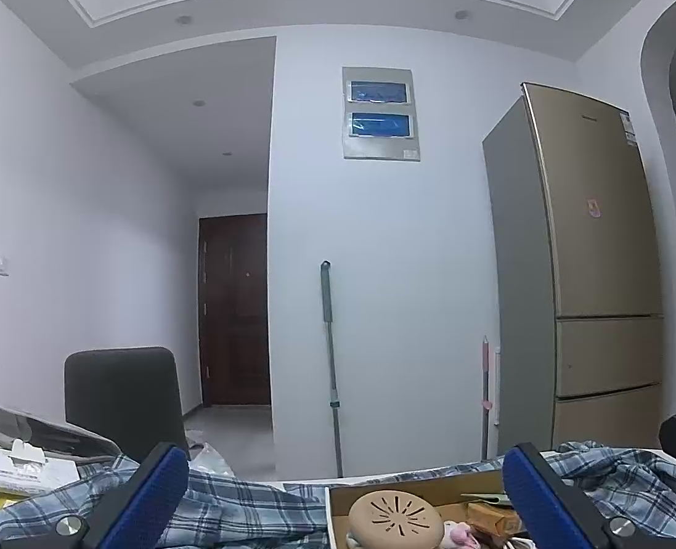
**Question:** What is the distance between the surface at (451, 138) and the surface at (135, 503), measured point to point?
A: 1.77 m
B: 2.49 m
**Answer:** A

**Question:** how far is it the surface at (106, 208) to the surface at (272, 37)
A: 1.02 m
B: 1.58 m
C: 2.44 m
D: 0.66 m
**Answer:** B

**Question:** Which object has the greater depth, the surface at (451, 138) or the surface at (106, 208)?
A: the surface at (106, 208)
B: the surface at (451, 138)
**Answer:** A

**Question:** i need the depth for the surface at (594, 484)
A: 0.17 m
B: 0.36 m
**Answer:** B

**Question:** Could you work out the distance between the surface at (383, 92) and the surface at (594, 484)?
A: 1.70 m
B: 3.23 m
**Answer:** A

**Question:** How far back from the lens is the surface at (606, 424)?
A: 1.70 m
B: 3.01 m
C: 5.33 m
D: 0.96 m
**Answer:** D

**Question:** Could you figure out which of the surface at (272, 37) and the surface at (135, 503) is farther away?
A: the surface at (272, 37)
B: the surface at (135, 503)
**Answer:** A

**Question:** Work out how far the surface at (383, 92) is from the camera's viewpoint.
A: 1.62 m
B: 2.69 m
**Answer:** A

